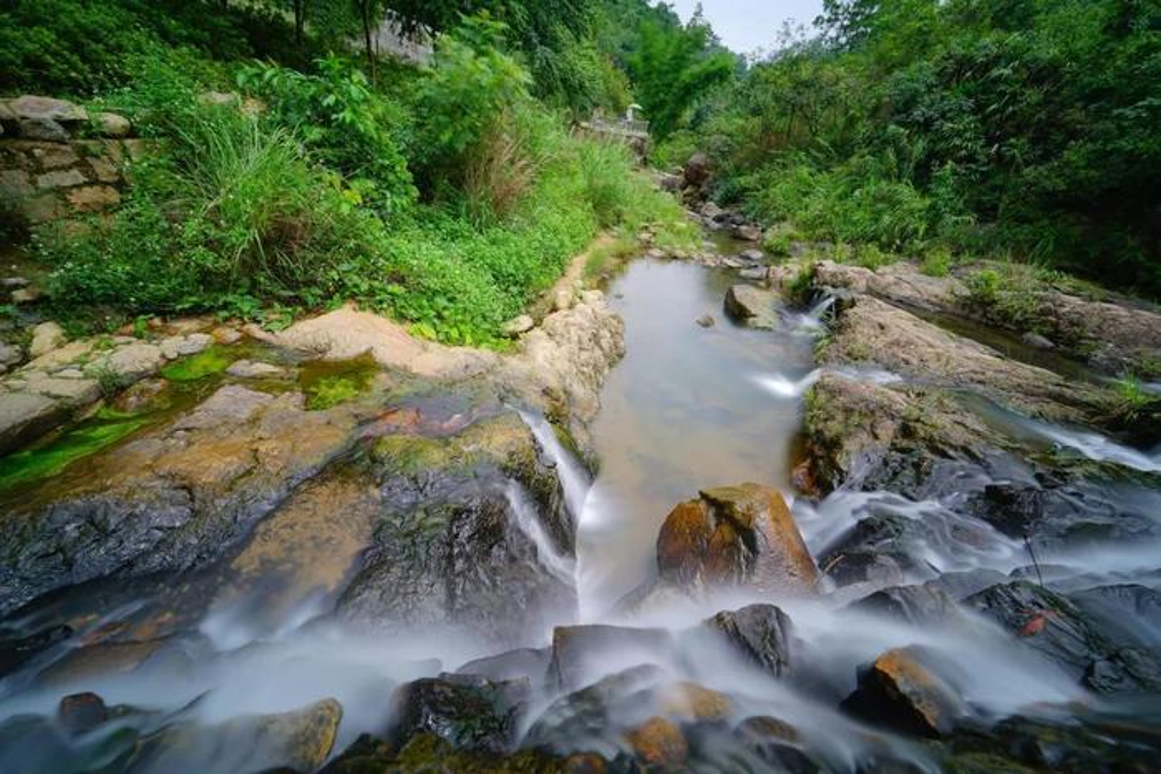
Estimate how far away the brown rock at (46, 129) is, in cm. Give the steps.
Edges: (18, 127), (67, 131)
Physical span ≈ 34.0 cm
Span in pixels = √((67 - 18)² + (131 - 127)²) = 49 px
Focal length ≈ 460 px
Depth = focal length · physical span / span in pixels = 460 · 34.0 / 49 = 319.2 cm
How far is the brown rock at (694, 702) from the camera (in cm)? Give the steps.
Edges: (659, 703), (730, 703)
Physical span ≈ 28.3 cm
Span in pixels = 730 - 659 = 71 px
Depth = focal length · physical span / span in pixels = 460 · 28.3 / 71 = 183.4 cm
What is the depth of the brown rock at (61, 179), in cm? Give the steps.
Edges: (35, 183), (87, 177)
Physical span ≈ 36.7 cm
Span in pixels = √((87 - 35)² + (183 - 177)²) = 52 px
Depth = focal length · physical span / span in pixels = 460 · 36.7 / 52 = 324.7 cm
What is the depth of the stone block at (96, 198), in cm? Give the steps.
Edges: (66, 199), (121, 197)
Physical span ≈ 40.8 cm
Span in pixels = √((121 - 66)² + (199 - 197)²) = 55 px
Depth = focal length · physical span / span in pixels = 460 · 40.8 / 55 = 341.2 cm
